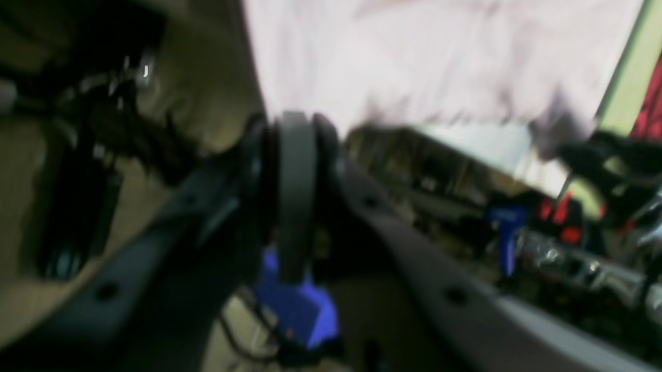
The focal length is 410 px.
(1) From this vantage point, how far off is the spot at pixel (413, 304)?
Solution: The distance from the camera to the spot at pixel (413, 304) is 6.6 cm.
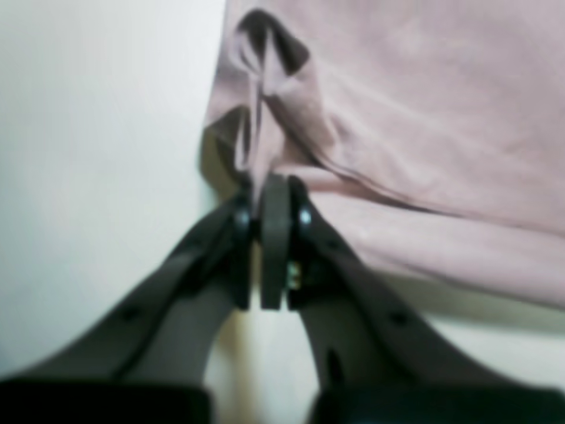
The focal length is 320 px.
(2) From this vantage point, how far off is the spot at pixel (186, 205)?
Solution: The distance from the camera to the spot at pixel (186, 205) is 17.5 cm.
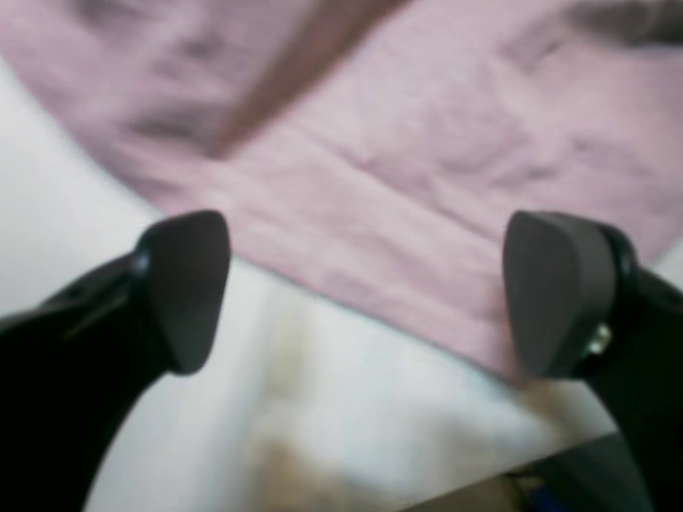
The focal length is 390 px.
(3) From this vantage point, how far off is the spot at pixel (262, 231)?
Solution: The distance from the camera to the spot at pixel (262, 231) is 16.4 cm.
